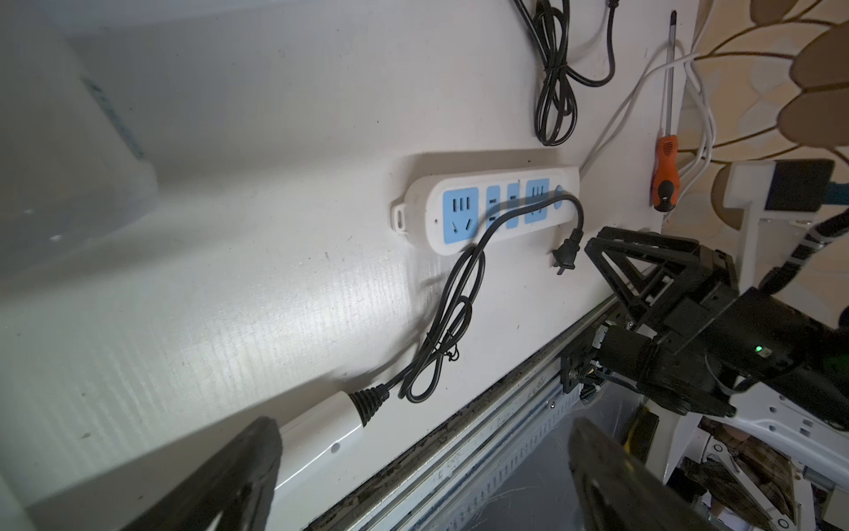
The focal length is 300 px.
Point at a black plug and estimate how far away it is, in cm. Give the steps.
Pixel: (564, 253)
Endpoints: (559, 274), (570, 235)
Apparent size = √((570 - 559)² + (274 - 235)²) = 41 px
Physical size ≈ 4.5 cm
Distance = focal length × physical size / apparent size = 300 × 4.5 / 41 = 32.9 cm
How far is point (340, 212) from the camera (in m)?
0.182
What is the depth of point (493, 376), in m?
0.325
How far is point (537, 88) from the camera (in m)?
0.268
